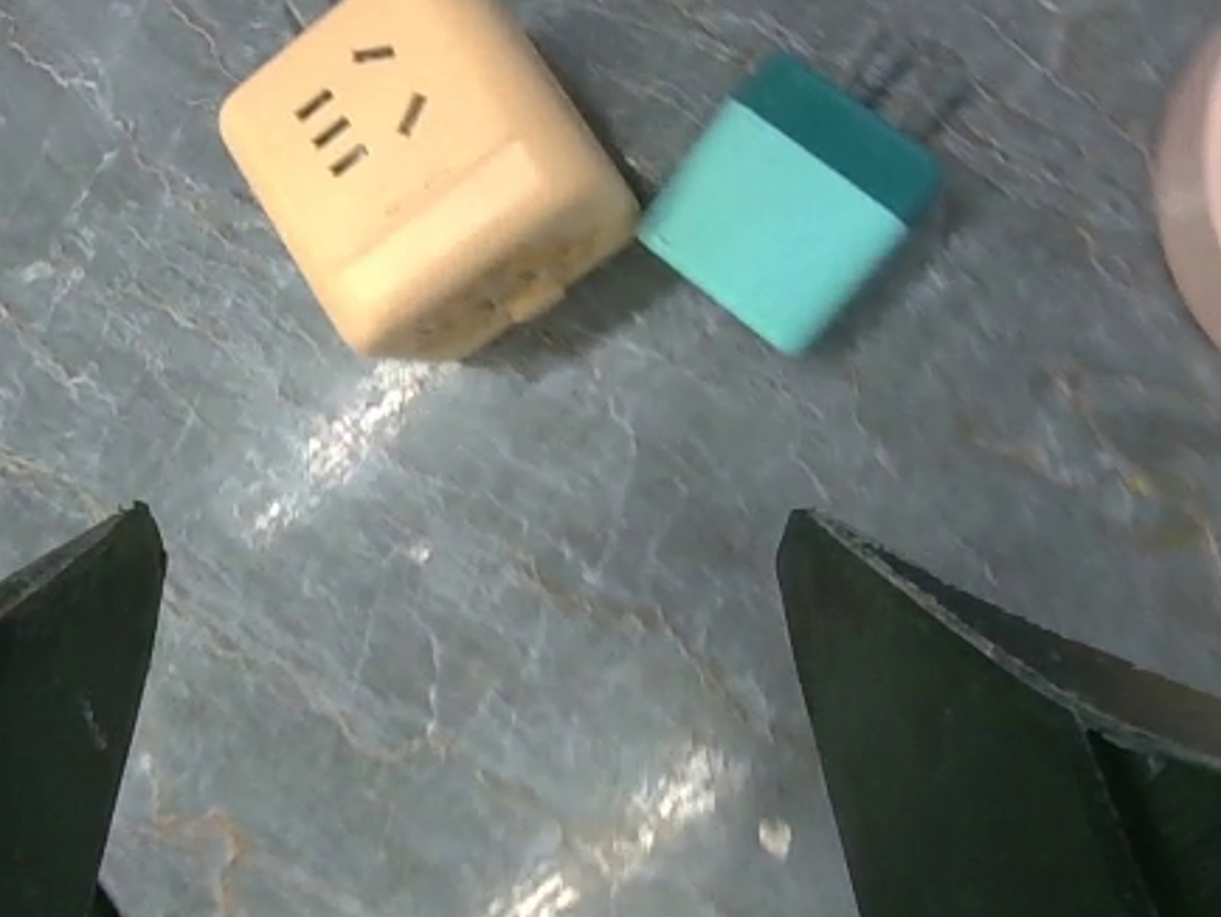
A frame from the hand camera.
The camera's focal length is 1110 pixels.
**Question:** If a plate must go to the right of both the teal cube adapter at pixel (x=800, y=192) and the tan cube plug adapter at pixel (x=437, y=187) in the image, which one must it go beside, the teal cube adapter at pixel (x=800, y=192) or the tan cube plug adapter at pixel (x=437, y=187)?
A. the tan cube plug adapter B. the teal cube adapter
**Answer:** B

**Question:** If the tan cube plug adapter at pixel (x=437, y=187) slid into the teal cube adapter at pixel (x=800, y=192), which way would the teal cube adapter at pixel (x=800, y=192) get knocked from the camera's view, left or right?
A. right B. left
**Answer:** A

